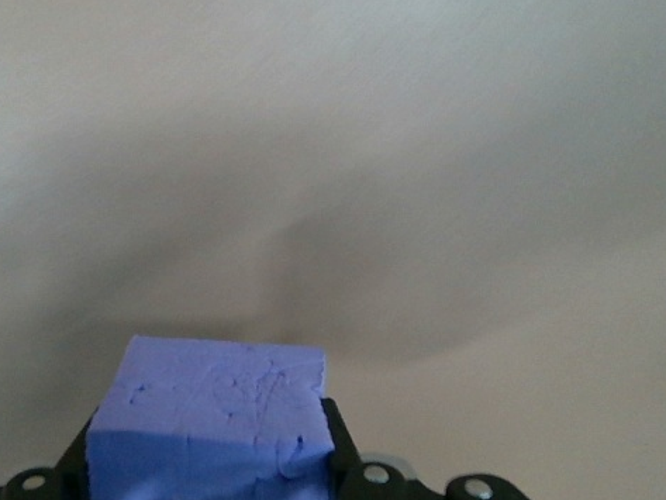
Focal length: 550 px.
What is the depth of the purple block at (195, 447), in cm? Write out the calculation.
Real size ≈ 5.6 cm
Opposite edges: (88, 447), (331, 447)
Apparent size = 331 - 88 = 243 px
Depth = focal length * real size / apparent size = 550 * 5.6 / 243 = 12.7 cm
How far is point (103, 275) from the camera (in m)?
0.246
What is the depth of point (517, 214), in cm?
23.3
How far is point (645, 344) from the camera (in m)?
0.248
